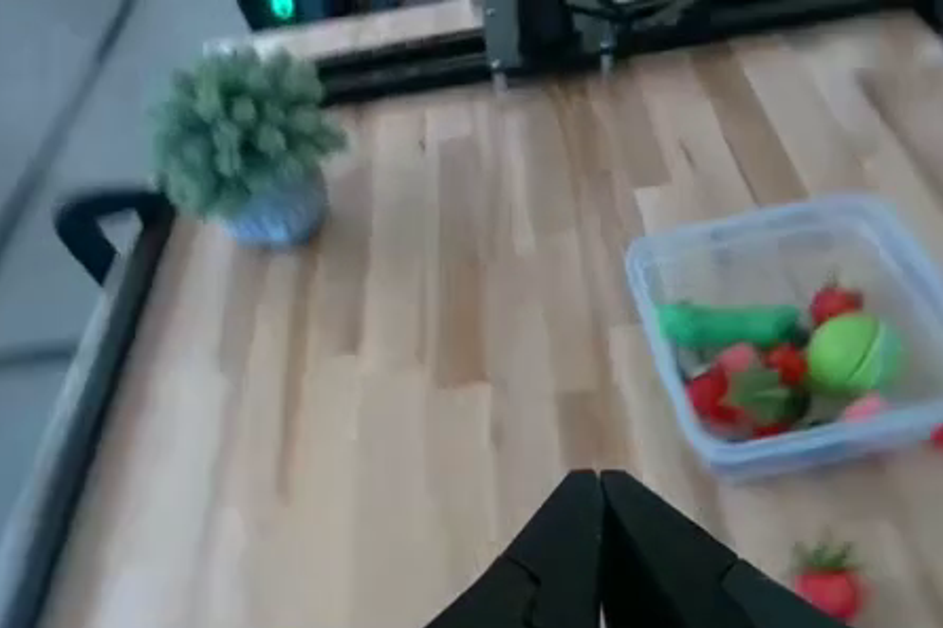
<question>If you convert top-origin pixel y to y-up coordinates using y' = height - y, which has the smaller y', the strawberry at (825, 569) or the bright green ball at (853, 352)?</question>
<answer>the strawberry</answer>
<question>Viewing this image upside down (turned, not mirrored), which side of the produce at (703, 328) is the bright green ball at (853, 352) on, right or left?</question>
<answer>left</answer>
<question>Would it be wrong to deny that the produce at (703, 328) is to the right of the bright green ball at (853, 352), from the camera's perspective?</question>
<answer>no</answer>
